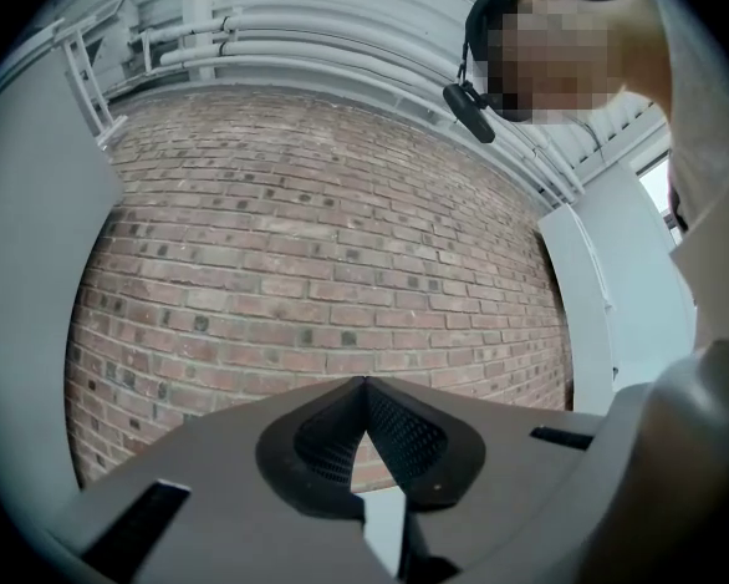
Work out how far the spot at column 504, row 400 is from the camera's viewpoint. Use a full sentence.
The photo places the spot at column 504, row 400 at a depth of 0.563 metres.

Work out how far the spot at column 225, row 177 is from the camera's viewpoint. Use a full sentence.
The photo places the spot at column 225, row 177 at a depth of 0.476 metres.

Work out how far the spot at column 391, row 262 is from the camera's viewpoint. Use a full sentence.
The photo places the spot at column 391, row 262 at a depth of 0.572 metres.

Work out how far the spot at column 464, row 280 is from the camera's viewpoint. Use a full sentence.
The photo places the spot at column 464, row 280 at a depth of 0.654 metres.

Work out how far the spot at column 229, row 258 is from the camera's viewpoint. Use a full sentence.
The photo places the spot at column 229, row 258 at a depth of 0.426 metres.

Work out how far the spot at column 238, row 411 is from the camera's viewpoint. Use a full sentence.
The photo places the spot at column 238, row 411 at a depth of 0.064 metres.

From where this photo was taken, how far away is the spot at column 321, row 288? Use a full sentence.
From the viewpoint of this photo, the spot at column 321, row 288 is 0.481 metres away.

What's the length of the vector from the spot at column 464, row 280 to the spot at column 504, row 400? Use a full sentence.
The spot at column 504, row 400 lies at a distance from the spot at column 464, row 280 of about 0.497 metres.

